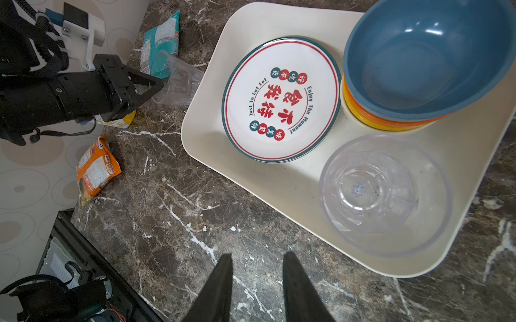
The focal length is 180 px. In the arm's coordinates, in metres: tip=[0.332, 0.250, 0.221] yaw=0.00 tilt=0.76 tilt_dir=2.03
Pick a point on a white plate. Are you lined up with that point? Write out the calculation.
White plate: at (280, 101)
Where the gripper would land if lowered straight down: (299, 227)
Error right in the picture ≈ -0.031 m
Error up in the picture ≈ 0.182 m
Picture right, in the arm's axes = (cos(yaw), sin(yaw)) = (cos(0.00), sin(0.00)) = (1.000, 0.000)
Picture up, in the arm's axes = (-sin(yaw), cos(yaw)) = (0.000, 1.000)
Move = error right * picture right + error up * picture up = -0.031 * (1.000, 0.000) + 0.182 * (0.000, 1.000) = (-0.031, 0.182) m
Goal = tip + move = (0.332, 0.250) + (-0.031, 0.182) = (0.301, 0.432) m
Length of the move = sqrt((-0.031)^2 + 0.182^2) = 0.185 m
Lined up (within 0.02 m)? 0.185 >= 0.02, so no
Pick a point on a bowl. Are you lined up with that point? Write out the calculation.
Bowl: at (429, 54)
Where the gripper would land if lowered straight down: (299, 227)
Error right in the picture ≈ 0.139 m
Error up in the picture ≈ 0.161 m
Picture right, in the arm's axes = (cos(yaw), sin(yaw)) = (cos(0.00), sin(0.00)) = (1.000, 0.000)
Picture up, in the arm's axes = (-sin(yaw), cos(yaw)) = (0.000, 1.000)
Move = error right * picture right + error up * picture up = 0.139 * (1.000, 0.000) + 0.161 * (0.000, 1.000) = (0.139, 0.161) m
Goal = tip + move = (0.332, 0.250) + (0.139, 0.161) = (0.471, 0.411) m
Length of the move = sqrt(0.139^2 + 0.161^2) = 0.213 m
Lined up (within 0.02 m)? 0.213 >= 0.02, so no
